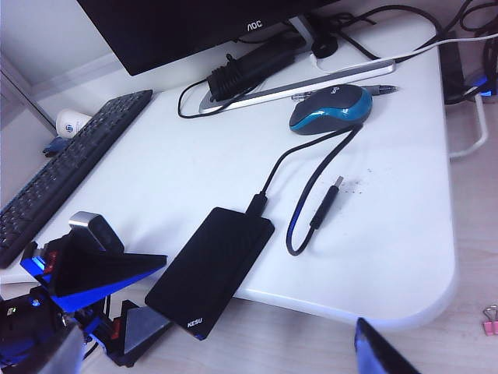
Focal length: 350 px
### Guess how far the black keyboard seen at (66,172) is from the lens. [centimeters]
I'd estimate 61.2 centimeters.

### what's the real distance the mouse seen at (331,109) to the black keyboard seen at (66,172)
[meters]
Close to 0.469 meters.

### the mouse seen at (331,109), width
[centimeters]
5.0 centimeters

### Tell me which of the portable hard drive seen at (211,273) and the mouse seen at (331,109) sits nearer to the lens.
The portable hard drive is nearer the lens.

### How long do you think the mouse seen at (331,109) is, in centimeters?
It comes to about 9.3 centimeters.

